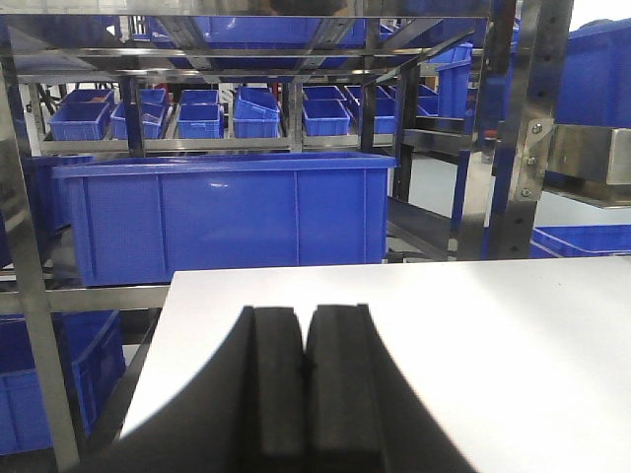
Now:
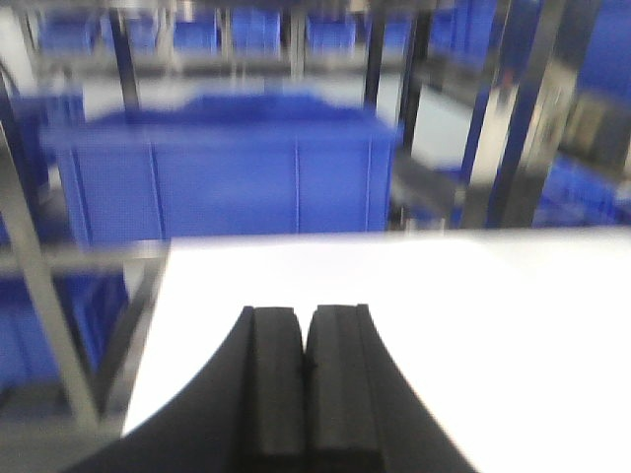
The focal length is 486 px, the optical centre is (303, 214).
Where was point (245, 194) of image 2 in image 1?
[247, 229]
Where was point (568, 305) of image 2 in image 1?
[569, 314]
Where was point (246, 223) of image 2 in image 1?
[248, 258]
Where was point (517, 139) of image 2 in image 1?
[503, 179]
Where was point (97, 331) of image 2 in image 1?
[92, 394]
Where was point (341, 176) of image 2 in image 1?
[339, 210]
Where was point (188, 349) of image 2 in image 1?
[191, 355]
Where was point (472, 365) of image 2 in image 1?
[477, 362]
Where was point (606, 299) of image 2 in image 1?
[606, 308]
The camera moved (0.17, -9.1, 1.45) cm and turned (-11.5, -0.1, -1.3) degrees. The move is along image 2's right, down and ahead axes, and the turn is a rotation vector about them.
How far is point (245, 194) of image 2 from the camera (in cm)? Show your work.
In image 1: (247, 229)
Lens distortion: small
Corrected for the turn = (247, 229) rotated by (11.5, 0.1, 1.3) degrees = (248, 129)
Parallax in y = 129 - 194 = -65 px
Pixels from centre = 129 - 214 = -85 px
Depth = (focal length × move down - pixels from centre × move ahead) / parallax = (486 × (-9.1) - (-85) × 1.45) / (-65) = (-4422.6 - (-123.25)) / (-65) = -4299.35 / (-65) = 66.1 cm
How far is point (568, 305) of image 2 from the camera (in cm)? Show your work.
In image 1: (569, 314)
Lens distortion: small
Corrected for the turn = (569, 314) rotated by (11.5, 0.1, 1.3) degrees = (563, 221)
Parallax in y = 221 - 305 = -84 px
Pixels from centre = 221 - 214 = 7 px
Depth = (focal length × move down - pixels from centre × move ahead) / parallax = (486 × (-9.1) - 7 × 1.45) / (-84) = (-4422.6 - 10.15) / (-84) = -4432.75 / (-84) = 52.8 cm
